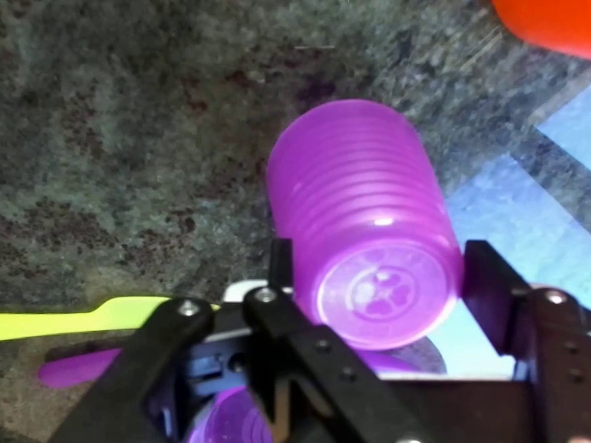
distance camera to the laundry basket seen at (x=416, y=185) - No laundry basket in this image.
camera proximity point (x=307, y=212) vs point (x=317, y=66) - Point (x=307, y=212).
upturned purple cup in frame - Yes.
